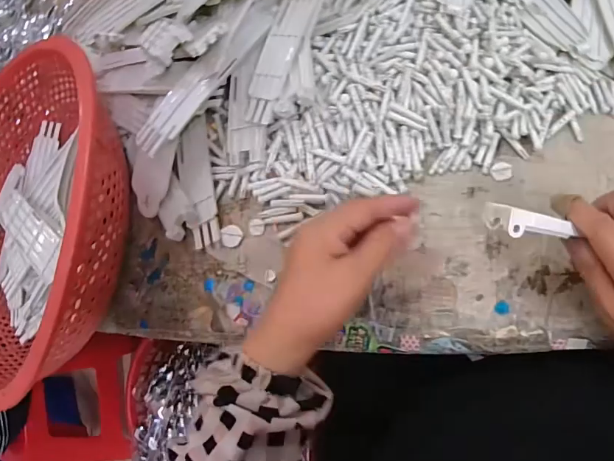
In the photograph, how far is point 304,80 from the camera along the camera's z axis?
1.274 feet

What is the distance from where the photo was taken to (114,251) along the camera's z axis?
0.43m

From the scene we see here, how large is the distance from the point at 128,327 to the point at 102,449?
4.363 feet

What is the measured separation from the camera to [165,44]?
0.41 metres

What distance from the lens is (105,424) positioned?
1464 millimetres

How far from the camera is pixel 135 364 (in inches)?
39.91

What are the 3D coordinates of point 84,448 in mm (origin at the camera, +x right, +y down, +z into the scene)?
(-980, 807, 1523)

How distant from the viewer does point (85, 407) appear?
1424mm

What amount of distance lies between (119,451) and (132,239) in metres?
1.24

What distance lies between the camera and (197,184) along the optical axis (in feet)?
1.50

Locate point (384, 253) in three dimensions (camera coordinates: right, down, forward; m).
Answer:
(0.052, 0.015, 0.300)

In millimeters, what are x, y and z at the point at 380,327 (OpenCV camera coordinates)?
(60, 81, 373)

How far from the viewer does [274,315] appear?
298mm

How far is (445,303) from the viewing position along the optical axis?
35.5 cm
